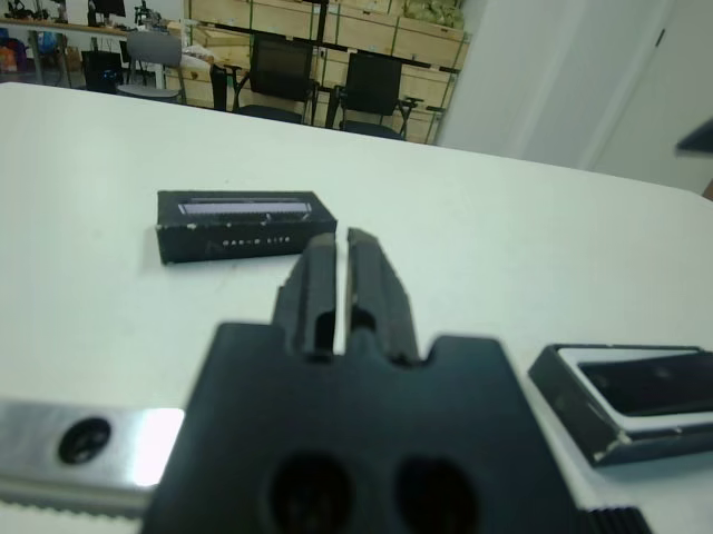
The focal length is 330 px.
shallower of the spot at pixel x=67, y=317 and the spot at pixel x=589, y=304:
the spot at pixel x=67, y=317
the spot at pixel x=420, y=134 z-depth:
97.2 inches
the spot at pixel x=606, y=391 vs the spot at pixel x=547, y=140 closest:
the spot at pixel x=606, y=391
